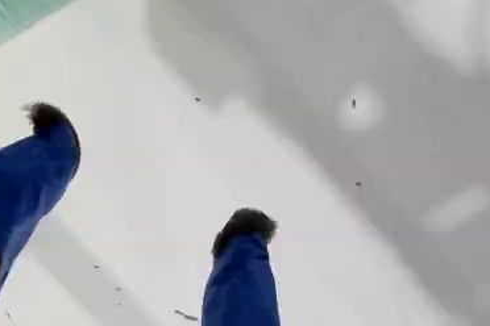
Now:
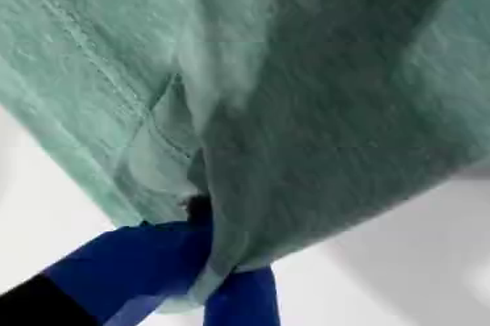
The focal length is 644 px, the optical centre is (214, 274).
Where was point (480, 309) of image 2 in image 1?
[164, 168]
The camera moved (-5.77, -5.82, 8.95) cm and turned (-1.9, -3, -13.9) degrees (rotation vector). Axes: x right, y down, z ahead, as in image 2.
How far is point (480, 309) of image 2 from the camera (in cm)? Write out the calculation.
In image 1: (164, 168)
Lens distortion: small
Corrected for the turn = (164, 168) rotated by (1.9, 3, 13.9) degrees = (227, 141)
Shift in x = 227 - 480 = -253 px
Pixels from centre = 227 - 214 = 13 px
Depth = (focal length × move right - pixels from centre × move ahead) / shift = (644 × (-5.77) - 13 × 8.95) / (-253) = (-3715.88 - 116.35) / (-253) = -3832.23 / (-253) = 15.1 cm
